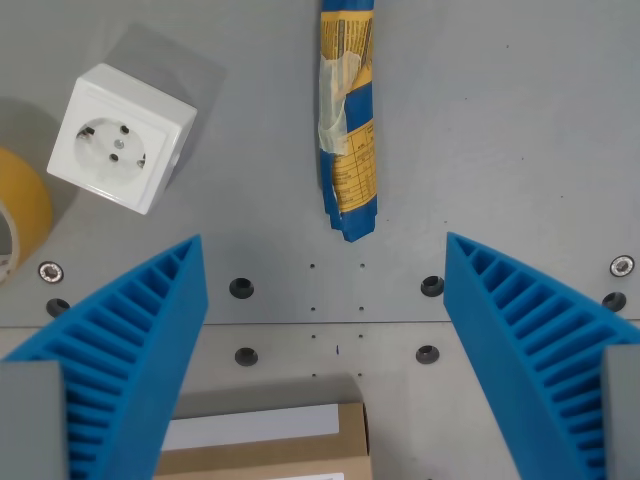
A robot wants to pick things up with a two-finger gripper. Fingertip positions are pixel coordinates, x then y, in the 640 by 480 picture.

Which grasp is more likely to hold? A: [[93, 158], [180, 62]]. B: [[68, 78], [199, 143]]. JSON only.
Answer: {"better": "B", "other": "finger_hits_object"}

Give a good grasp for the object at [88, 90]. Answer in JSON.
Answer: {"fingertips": [[57, 106], [190, 167]]}

